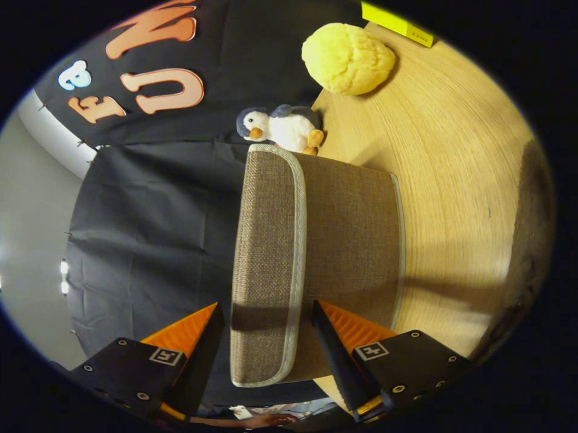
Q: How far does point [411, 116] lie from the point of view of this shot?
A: around 18cm
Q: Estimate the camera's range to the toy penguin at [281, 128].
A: around 42cm
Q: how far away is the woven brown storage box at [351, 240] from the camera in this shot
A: around 17cm
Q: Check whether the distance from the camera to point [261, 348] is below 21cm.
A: yes
